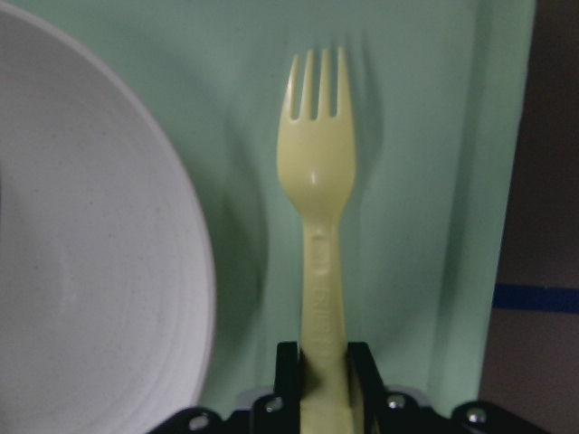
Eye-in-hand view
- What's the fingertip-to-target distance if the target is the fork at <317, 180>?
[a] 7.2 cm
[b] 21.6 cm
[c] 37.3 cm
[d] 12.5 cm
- a
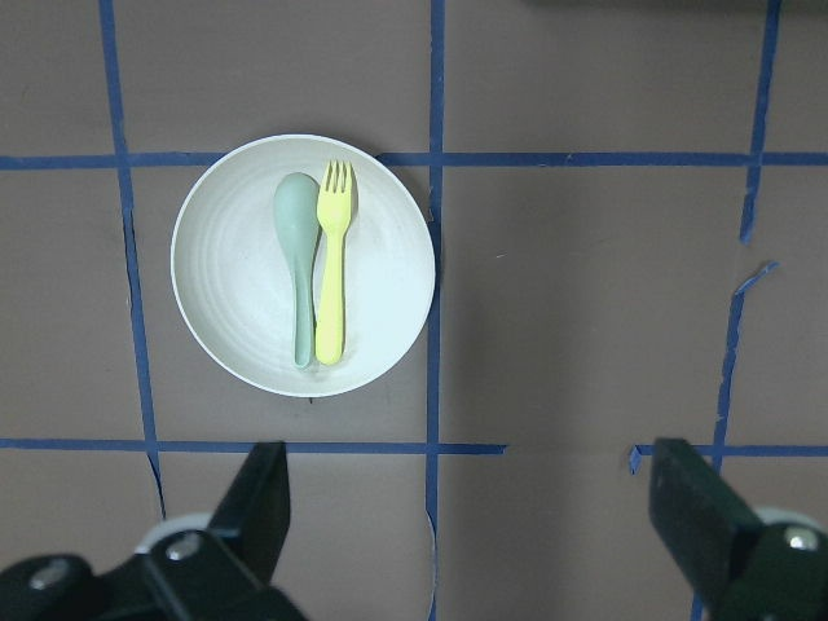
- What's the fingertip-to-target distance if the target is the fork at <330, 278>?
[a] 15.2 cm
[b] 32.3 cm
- b
